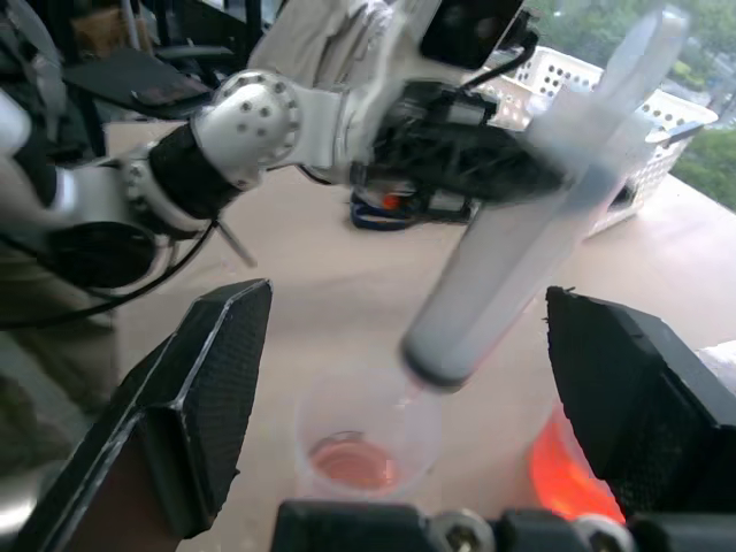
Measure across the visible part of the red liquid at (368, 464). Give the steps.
Actual size ≈ 5.2 cm
Endpoints: (317, 446), (397, 475)
Apparent size = √((397 − 317)² + (475 − 446)²) = 85 px
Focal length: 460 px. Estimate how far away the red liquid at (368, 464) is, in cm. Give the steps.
Depth = focal length × actual size / apparent size = 460 × 5.2 / 85 = 28.1 cm
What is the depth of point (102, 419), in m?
0.062
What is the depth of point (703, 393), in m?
0.063
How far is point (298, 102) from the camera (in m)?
0.257
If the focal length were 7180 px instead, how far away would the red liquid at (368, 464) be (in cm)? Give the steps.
Depth = focal length × actual size / apparent size = 7180 × 5.2 / 85 = 439.2 cm
